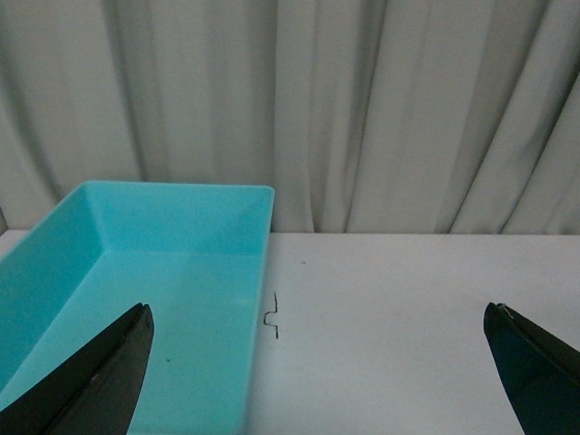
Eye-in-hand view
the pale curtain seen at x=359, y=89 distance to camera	505 mm
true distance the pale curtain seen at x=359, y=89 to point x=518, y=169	246 mm
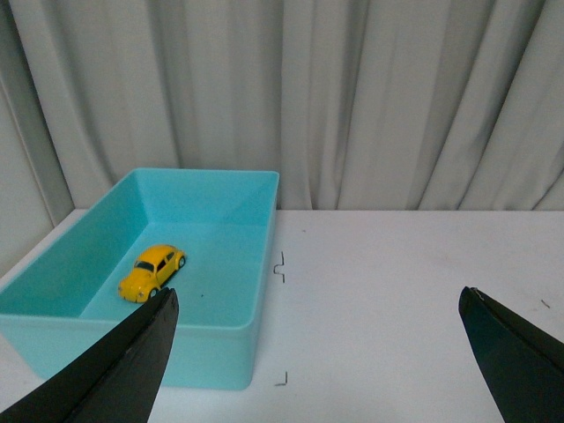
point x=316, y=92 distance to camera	486 mm
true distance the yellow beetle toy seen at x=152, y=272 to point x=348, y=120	345 mm
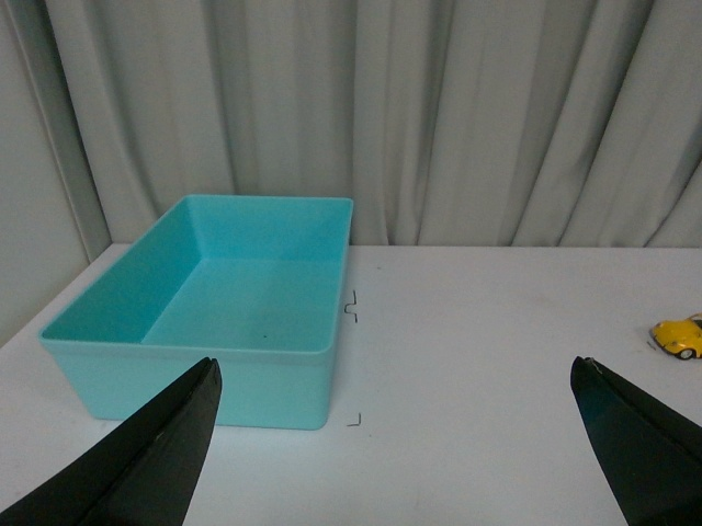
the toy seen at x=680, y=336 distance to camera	471 mm
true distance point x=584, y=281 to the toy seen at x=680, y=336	183 mm
